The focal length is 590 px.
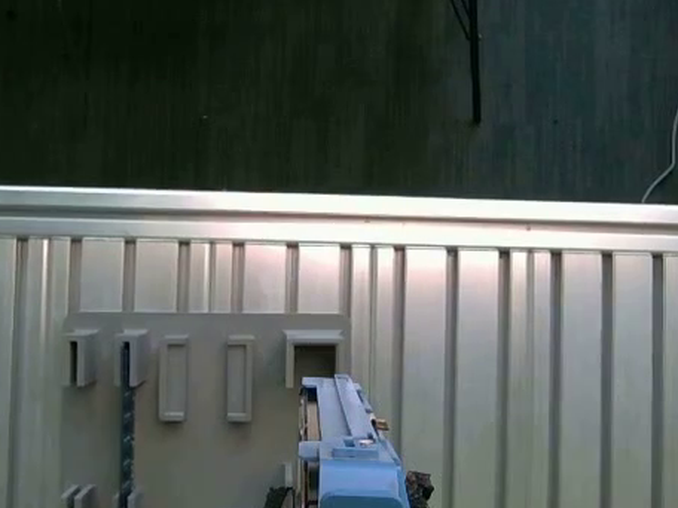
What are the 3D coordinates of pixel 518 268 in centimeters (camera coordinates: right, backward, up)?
(13.4, -44.7, -1.1)

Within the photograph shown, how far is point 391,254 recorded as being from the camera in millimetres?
440

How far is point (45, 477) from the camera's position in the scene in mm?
409

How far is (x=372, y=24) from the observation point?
4.214 feet

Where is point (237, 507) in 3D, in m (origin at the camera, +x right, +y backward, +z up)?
(-0.073, -0.412, -0.181)

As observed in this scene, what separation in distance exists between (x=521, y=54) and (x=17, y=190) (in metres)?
1.17

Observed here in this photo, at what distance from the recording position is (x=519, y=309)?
0.45 meters

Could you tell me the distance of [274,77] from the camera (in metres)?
1.26

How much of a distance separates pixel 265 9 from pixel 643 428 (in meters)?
1.12

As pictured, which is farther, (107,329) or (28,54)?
(28,54)

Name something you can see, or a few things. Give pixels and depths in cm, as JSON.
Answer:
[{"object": "disk", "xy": [347, 476], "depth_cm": 12.6}]

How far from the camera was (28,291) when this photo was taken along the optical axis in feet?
1.36

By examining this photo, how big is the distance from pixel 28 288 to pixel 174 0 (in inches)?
40.17

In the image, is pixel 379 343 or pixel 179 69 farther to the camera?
pixel 179 69

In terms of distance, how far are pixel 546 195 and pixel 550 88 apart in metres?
0.24

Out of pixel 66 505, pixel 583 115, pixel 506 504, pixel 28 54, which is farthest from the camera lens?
pixel 583 115

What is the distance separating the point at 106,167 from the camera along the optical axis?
1216 millimetres

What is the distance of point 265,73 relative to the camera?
1256mm
